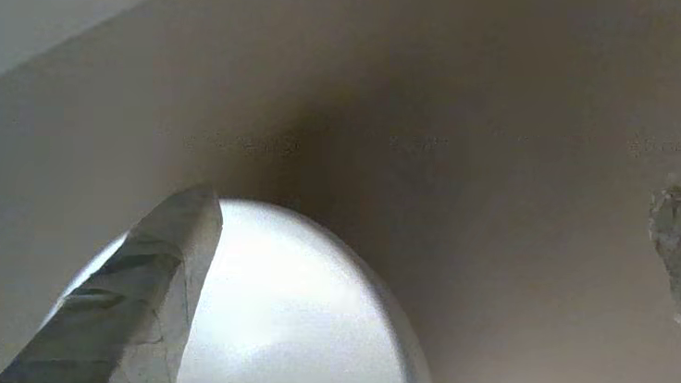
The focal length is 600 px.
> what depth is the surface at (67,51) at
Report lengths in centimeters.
32.3
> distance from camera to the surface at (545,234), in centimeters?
18.9
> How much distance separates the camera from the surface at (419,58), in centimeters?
23.5
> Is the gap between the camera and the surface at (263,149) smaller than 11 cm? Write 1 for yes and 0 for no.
0
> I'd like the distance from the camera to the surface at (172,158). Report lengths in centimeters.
26.8
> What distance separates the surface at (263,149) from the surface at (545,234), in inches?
4.7
